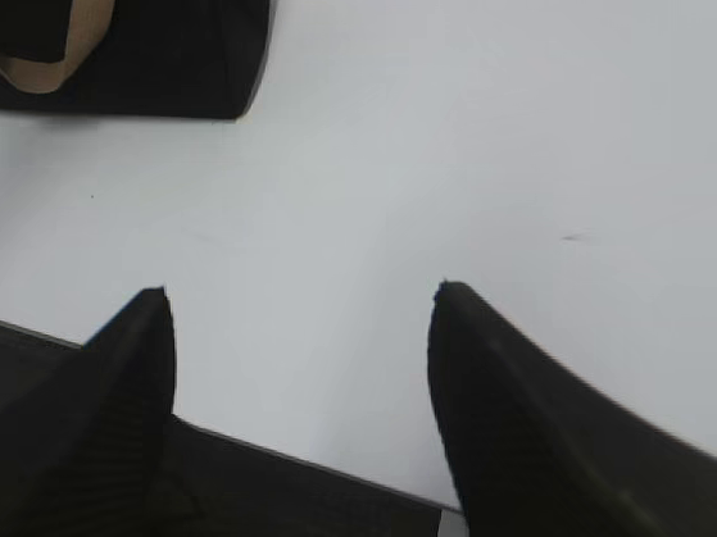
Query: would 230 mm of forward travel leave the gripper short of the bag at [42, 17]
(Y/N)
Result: Y
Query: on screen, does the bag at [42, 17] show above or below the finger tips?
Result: In the photo, the bag at [42, 17] is above the finger tips.
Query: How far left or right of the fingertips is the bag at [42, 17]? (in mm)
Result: Should be 162 mm left.
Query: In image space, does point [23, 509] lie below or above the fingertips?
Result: Point [23, 509] appears below the fingertips in the picture.
